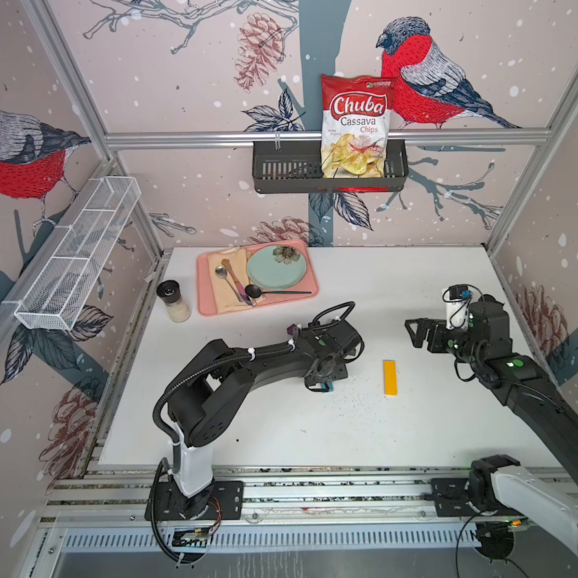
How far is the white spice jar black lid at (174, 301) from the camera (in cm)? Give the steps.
Actual span ≈ 14.2 cm
Endpoints: (163, 280), (186, 322)
Apparent span = √((186 - 163)² + (322 - 280)²) = 48 px
Focal length ≈ 350 px
Depth = focal length · actual span / apparent span = 350 · 14.2 / 48 = 103.5 cm
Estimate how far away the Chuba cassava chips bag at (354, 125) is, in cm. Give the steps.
Actual span ≈ 16.8 cm
Endpoints: (320, 125), (388, 125)
Apparent span = 388 - 320 = 68 px
Depth = focal length · actual span / apparent span = 350 · 16.8 / 68 = 86.5 cm
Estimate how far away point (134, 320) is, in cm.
110.5
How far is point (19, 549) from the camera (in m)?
0.690
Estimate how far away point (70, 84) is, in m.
0.816
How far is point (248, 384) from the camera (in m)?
0.480
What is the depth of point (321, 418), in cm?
86.6
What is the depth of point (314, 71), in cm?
84.9
